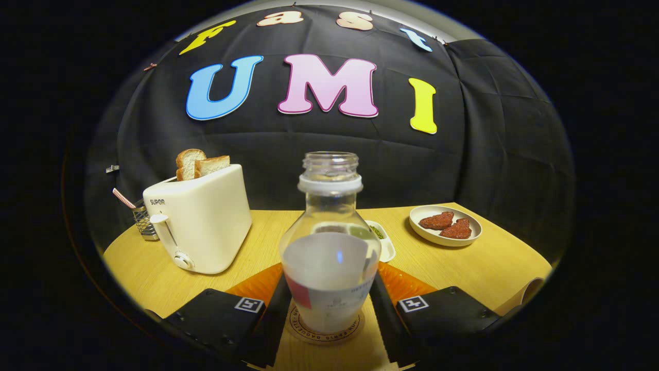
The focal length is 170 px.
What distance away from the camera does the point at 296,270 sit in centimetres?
7.7

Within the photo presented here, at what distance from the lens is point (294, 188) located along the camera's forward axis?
540 mm

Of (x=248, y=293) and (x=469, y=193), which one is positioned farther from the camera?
(x=469, y=193)

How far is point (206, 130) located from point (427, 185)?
0.907 m

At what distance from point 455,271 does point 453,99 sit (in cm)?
92.6

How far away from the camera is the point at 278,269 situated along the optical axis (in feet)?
0.379

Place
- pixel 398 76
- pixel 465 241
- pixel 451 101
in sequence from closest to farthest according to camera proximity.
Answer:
1. pixel 465 241
2. pixel 398 76
3. pixel 451 101

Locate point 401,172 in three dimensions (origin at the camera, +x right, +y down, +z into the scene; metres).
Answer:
(0.264, -0.089, 0.614)

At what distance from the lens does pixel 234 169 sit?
0.903 ft

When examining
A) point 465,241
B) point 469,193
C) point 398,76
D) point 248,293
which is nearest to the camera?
point 248,293

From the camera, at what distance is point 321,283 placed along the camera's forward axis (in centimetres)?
7.2

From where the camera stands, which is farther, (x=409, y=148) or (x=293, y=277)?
(x=409, y=148)

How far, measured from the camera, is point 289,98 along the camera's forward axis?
1.457 feet

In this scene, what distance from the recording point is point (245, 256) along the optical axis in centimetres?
24.5

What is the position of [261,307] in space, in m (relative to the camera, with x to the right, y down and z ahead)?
(-0.038, 0.069, 0.061)

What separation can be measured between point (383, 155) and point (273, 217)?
0.434 meters

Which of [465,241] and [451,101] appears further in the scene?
[451,101]

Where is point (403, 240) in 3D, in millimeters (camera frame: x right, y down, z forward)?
(146, 115, 316)

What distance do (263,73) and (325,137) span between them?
1.173 ft

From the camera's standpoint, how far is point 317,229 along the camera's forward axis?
8.2 centimetres

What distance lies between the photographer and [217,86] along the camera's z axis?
36.3 cm

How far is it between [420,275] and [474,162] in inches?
32.58
